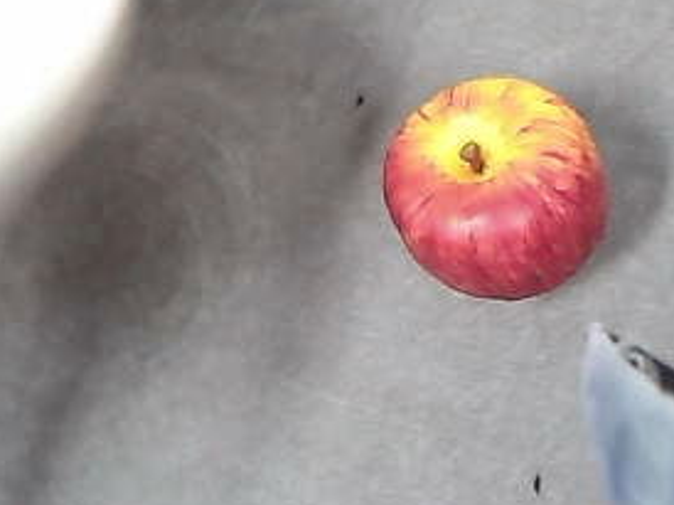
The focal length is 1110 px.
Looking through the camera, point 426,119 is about 0.37 meters away.
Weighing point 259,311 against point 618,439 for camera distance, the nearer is point 618,439.
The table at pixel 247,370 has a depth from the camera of 0.43 meters.
